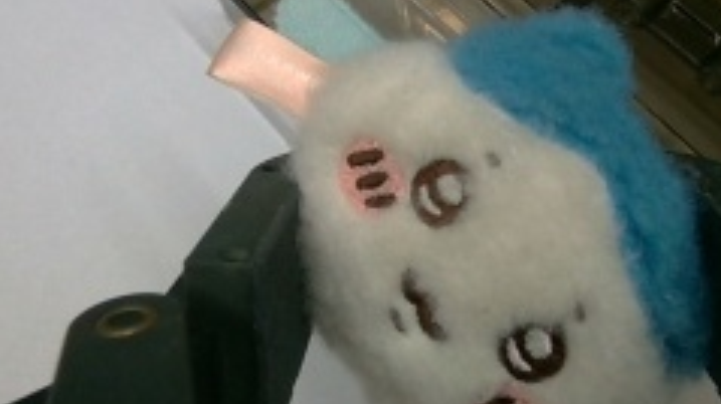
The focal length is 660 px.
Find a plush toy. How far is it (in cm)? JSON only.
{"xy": [499, 242], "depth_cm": 6.3}
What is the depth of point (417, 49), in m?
0.077
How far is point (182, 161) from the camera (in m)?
0.198
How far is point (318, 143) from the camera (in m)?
0.074
